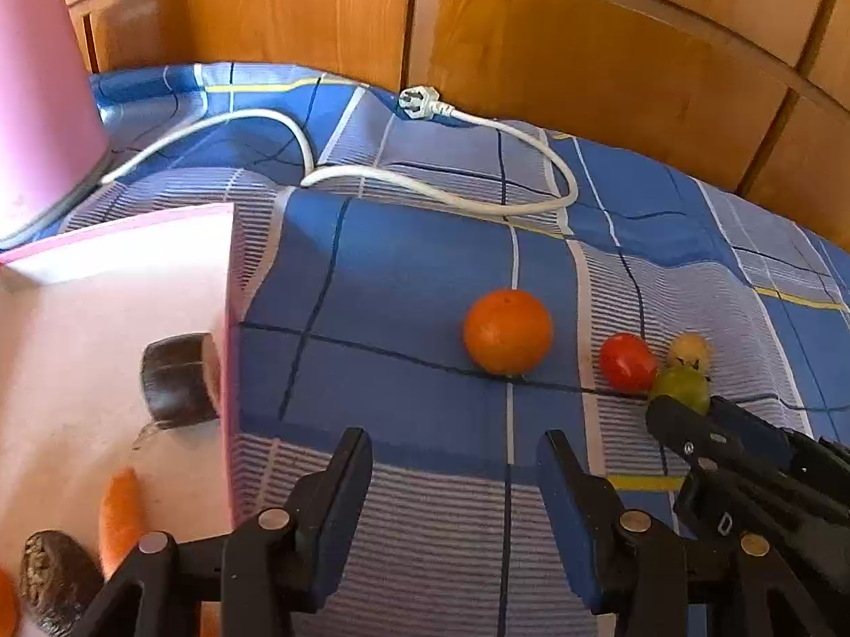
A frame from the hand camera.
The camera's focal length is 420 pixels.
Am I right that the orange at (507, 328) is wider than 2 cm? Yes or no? Yes
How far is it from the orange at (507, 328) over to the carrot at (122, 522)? 167 mm
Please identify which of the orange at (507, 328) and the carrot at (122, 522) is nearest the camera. The carrot
